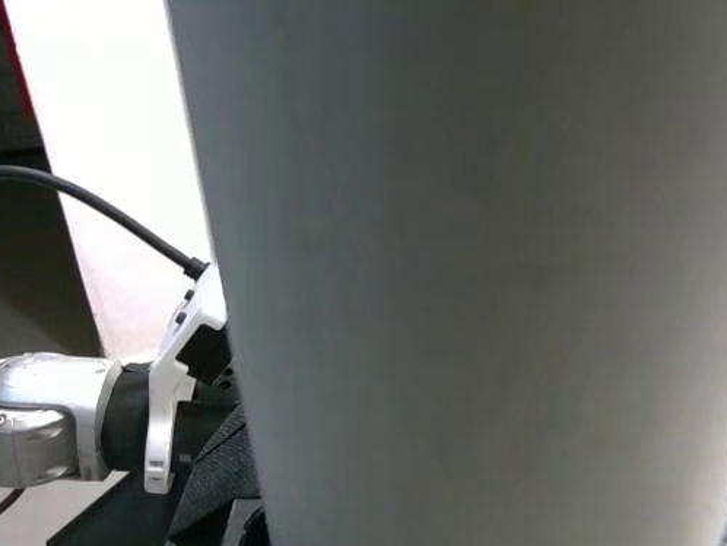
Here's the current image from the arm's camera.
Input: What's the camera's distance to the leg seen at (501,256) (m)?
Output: Its depth is about 0.04 meters.
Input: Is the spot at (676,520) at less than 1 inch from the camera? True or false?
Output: False
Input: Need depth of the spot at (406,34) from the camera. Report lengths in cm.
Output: It's about 4 centimeters away.
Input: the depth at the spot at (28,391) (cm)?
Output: Looks like 28 centimeters.
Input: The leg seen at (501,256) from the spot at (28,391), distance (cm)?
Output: It's about 29 centimeters.
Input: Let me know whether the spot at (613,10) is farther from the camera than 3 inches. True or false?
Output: False
